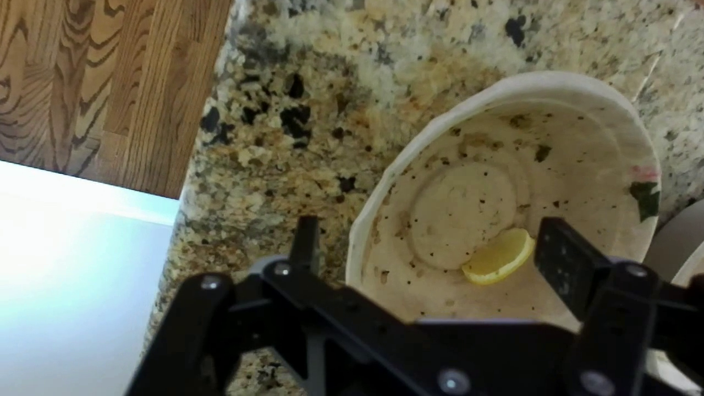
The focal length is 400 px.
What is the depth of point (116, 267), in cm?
95.2
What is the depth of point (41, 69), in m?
1.047
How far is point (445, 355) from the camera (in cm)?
7.4
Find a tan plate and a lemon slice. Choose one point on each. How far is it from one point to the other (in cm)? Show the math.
Tan plate: pixel (536, 152), depth: about 27.1 cm
Lemon slice: pixel (497, 259), depth: about 28.7 cm
Difference across the image: about 7.7 cm
Depth difference = 28.7 - 27.1 = 1.6 cm
Total distance = sqrt(difference across the image^2 + depth difference^2) = sqrt(7.7^2 + 1.6^2) = 7.9 cm
